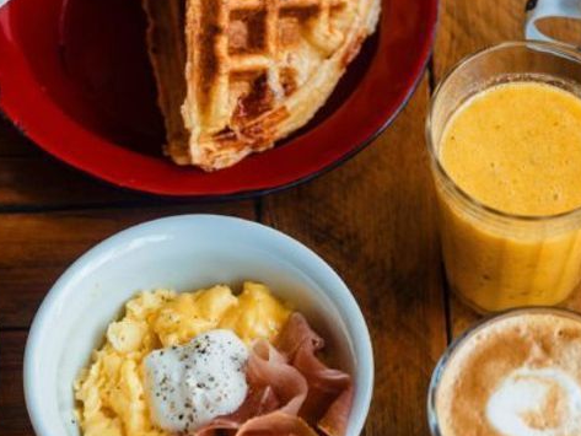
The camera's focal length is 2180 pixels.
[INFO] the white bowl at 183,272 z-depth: 1036 mm
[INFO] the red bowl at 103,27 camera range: 1148 mm
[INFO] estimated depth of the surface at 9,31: 1101 mm
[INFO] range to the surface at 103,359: 1016 mm
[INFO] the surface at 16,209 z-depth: 1087 mm
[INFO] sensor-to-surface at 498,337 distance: 966 mm
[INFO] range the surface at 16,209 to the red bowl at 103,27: 117 mm
